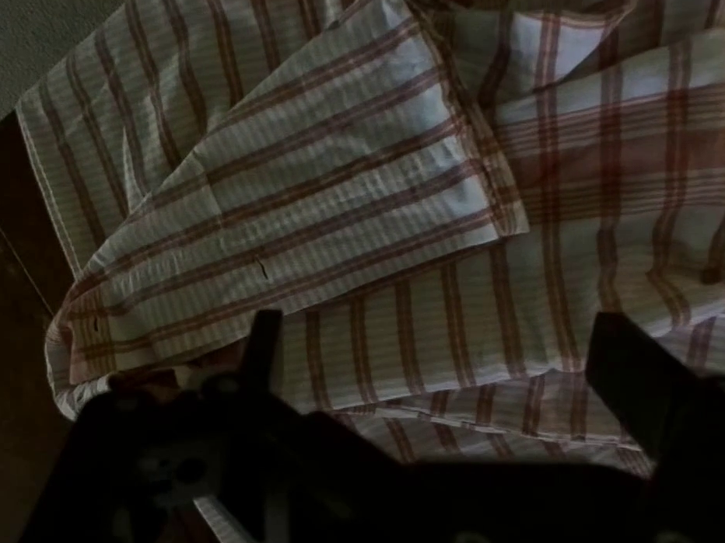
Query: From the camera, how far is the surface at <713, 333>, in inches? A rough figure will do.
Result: 13
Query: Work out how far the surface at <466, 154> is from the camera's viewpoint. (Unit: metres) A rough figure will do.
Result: 0.32
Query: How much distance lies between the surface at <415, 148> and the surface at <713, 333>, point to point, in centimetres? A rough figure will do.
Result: 20
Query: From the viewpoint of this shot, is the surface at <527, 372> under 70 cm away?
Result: Yes.
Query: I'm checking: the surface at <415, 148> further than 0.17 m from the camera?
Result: Yes.
